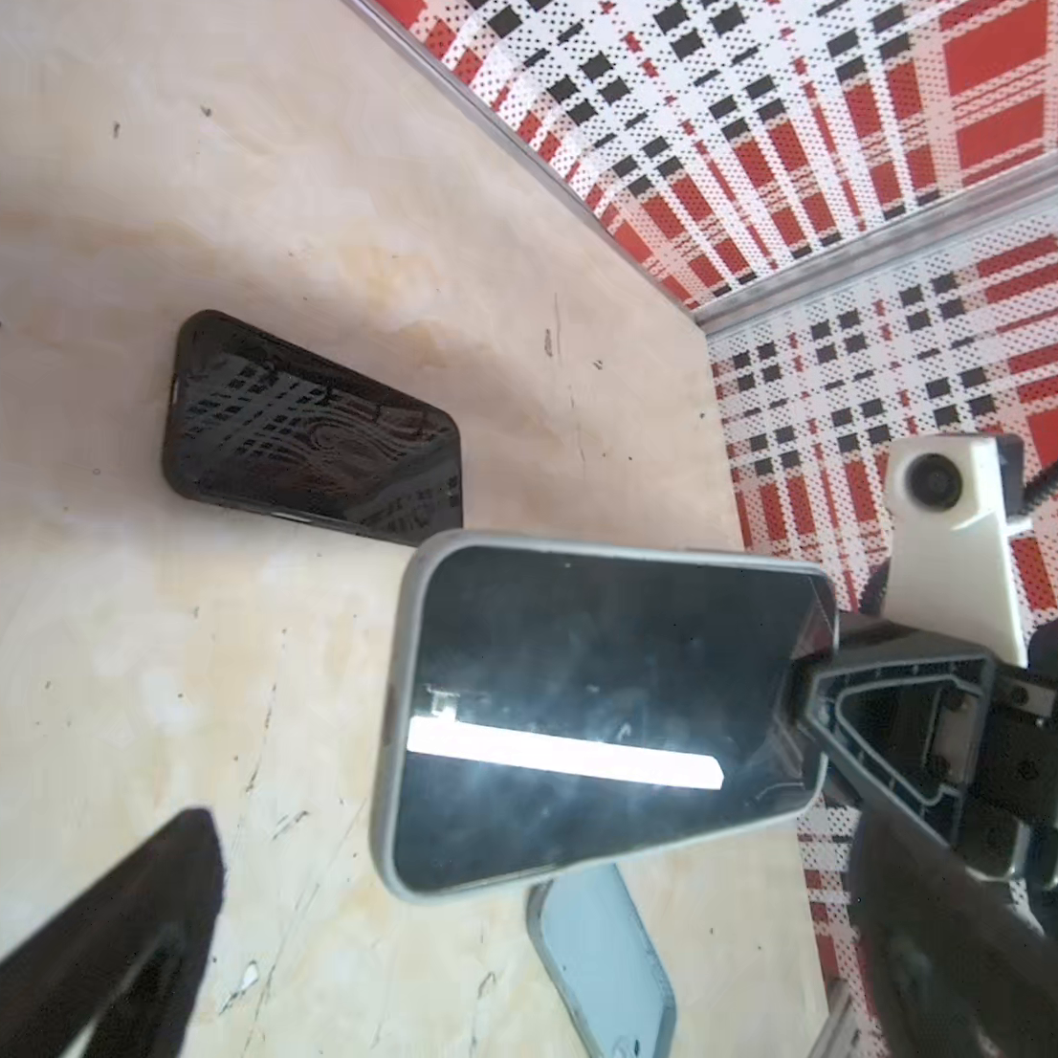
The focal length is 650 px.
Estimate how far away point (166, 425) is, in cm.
24.1
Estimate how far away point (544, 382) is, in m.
0.474
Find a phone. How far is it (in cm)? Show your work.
Position in the image: (295, 438)
Opposite edges: (301, 521), (334, 362)
Apparent size = √((334 − 301)² + (521 − 362)²) = 162 px
True size ≈ 7.2 cm
Depth = focal length × true size / apparent size = 650 × 7.2 / 162 = 28.9 cm
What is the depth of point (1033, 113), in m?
0.605
